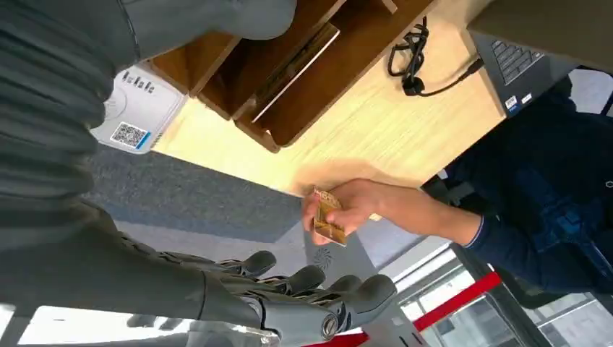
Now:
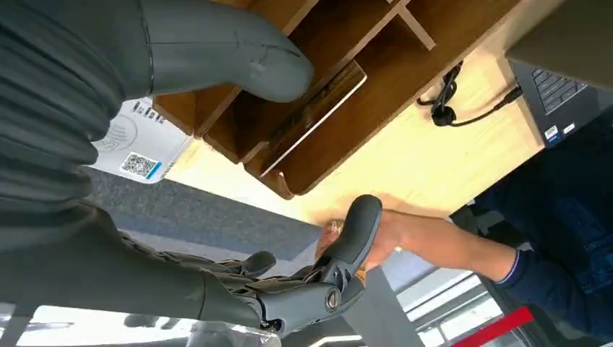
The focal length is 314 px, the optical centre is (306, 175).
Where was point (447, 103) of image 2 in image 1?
[416, 74]
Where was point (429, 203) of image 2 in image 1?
[403, 173]
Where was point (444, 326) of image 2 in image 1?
[423, 300]
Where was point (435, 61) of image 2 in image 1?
[398, 22]
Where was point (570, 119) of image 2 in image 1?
[527, 89]
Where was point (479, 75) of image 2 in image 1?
[444, 49]
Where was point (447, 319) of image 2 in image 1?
[425, 293]
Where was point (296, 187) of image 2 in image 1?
[282, 140]
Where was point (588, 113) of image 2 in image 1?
[542, 83]
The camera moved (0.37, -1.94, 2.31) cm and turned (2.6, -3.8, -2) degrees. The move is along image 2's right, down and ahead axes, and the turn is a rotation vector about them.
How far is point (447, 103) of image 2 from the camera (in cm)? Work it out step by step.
Match in image 1: (416, 74)
Lens distortion: small
With the camera's turn undone = (416, 74) rotated by (-2.6, 3.8, 2) degrees = (442, 91)
Shift in y = 91 - 103 = -12 px
Pixels from centre = 91 - 175 = -84 px
Depth = (focal length * move down - pixels from centre * move ahead) / shift = (314 * (-1.94) - (-84) * 2.31) / (-12) = (-609.16 - (-194.04)) / (-12) = -415.12 / (-12) = 34.6 cm
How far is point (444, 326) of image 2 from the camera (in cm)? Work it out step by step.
Match in image 1: (423, 300)
Lens distortion: small
With the camera's turn undone = (423, 300) rotated by (-2.6, 3.8, 2) degrees = (445, 325)
Shift in x = 445 - 444 = 1 px, too small to triangulate
Depth by eye: about 396.1 cm
